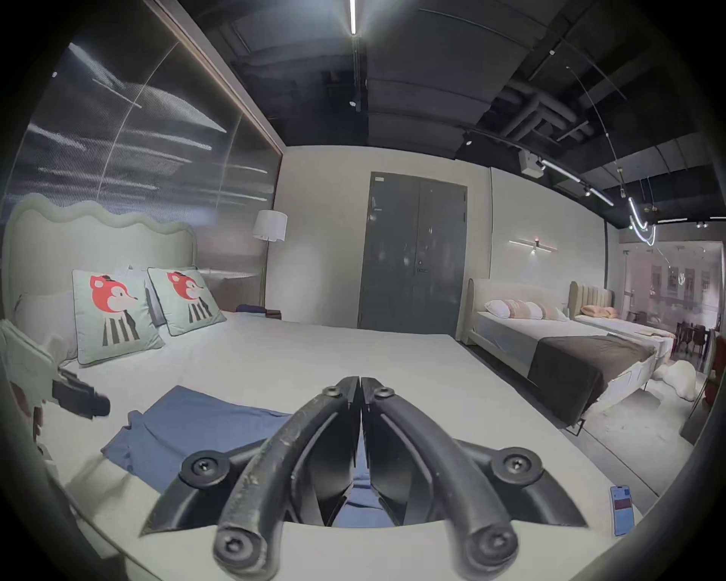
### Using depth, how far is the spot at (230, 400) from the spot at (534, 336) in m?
roughly 2.05m

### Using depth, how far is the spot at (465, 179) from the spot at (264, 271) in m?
roughly 3.24m

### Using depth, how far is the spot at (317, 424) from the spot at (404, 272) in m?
roughly 2.88m

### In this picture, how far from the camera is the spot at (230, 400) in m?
roughly 0.45m

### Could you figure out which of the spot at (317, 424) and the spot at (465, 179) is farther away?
the spot at (465, 179)

